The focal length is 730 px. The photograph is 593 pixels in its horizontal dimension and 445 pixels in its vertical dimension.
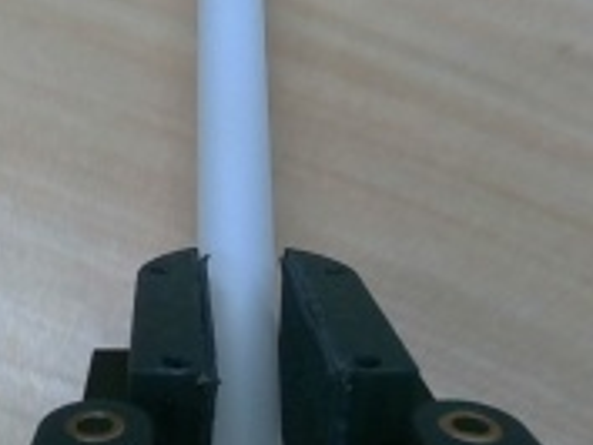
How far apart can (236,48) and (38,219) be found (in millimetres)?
46

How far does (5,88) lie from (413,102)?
0.08 m

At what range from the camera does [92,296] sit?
0.400 ft

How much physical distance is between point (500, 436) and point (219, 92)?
0.226 feet

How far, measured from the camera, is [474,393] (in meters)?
0.12

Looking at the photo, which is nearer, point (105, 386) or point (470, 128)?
point (105, 386)

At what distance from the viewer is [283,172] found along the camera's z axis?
13.6 cm

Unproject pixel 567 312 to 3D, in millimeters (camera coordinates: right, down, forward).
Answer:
(44, 15, 129)

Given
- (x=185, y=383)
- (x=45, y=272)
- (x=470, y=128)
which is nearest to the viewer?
(x=185, y=383)

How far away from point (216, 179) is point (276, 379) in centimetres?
3.1

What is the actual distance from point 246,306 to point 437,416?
3.2cm

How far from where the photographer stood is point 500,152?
0.14m

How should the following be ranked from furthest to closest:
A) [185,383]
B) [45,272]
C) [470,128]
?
[470,128]
[45,272]
[185,383]

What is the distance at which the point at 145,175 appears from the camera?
0.13 metres

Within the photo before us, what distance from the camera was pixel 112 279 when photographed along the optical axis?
0.12m

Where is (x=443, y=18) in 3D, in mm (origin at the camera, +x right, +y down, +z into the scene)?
(29, -41, 156)

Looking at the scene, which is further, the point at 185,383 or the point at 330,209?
the point at 330,209

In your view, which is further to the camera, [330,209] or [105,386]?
[330,209]

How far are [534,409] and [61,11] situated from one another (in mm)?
117

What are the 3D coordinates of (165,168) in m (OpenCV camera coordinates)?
(-0.025, -0.010, 0.134)

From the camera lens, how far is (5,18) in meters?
0.15

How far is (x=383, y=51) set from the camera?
15.1 centimetres

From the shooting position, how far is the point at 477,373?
4.82 inches
